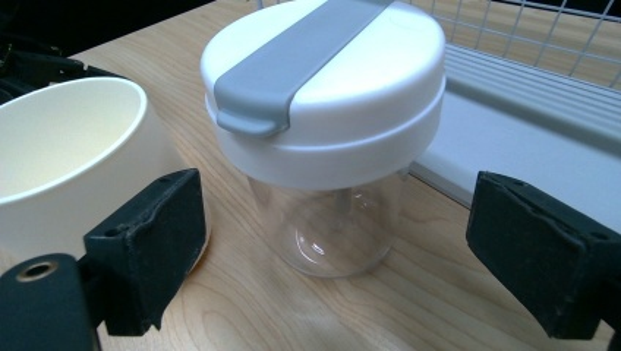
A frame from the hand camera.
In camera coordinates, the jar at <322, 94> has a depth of 3 inches.
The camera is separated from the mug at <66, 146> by 7 inches.
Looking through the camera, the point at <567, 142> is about 8 inches away.
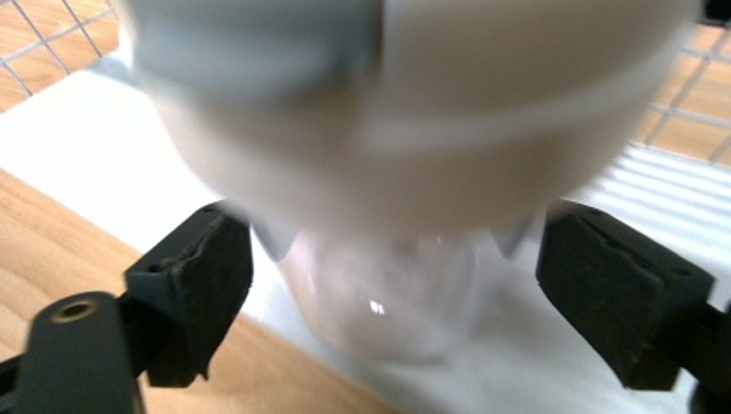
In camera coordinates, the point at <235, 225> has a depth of 4 inches.
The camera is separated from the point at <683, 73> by 10 inches.
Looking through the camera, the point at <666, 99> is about 9 inches away.
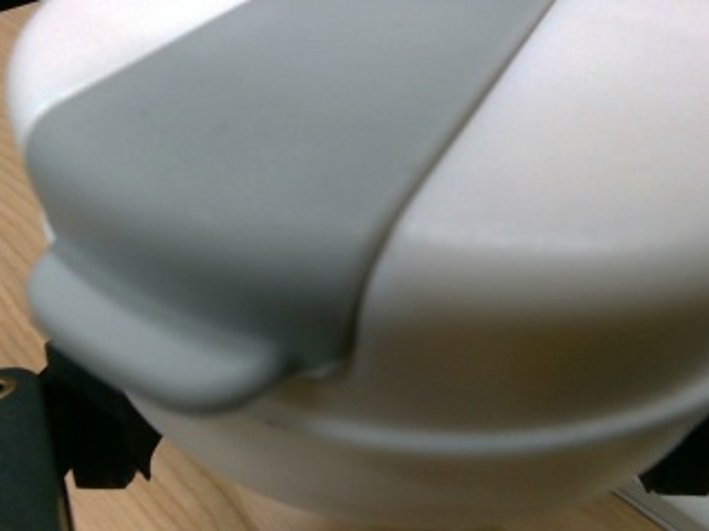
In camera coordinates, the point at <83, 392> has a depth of 3 inches.
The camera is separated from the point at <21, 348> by 7 inches.
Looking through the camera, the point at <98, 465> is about 3 inches away.
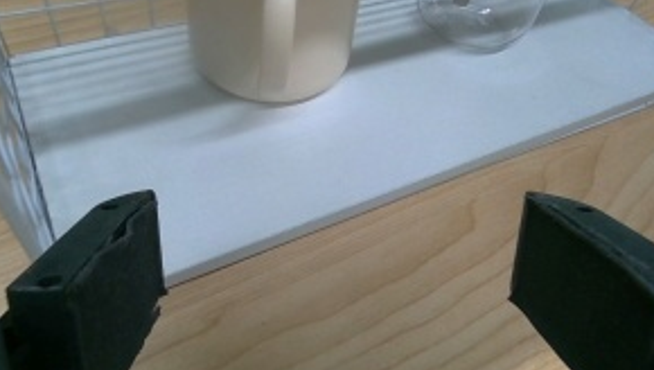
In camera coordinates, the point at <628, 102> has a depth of 12 inches.
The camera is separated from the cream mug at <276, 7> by 7 inches.
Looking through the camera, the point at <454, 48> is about 12 inches away.
